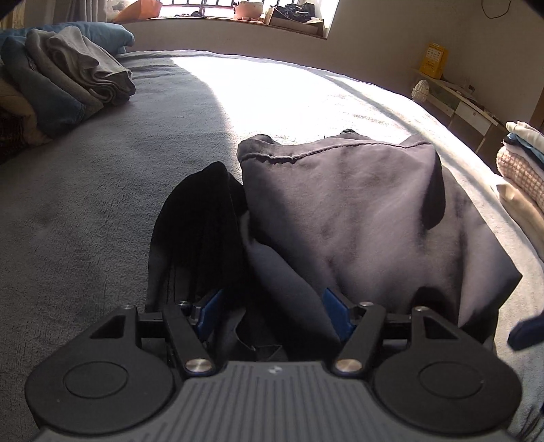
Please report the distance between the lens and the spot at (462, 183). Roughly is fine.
The depth is 418 mm.
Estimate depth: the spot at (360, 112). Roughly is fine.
531 mm, roughly.
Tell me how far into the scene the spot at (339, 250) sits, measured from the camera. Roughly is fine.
Somewhere near 157 mm.
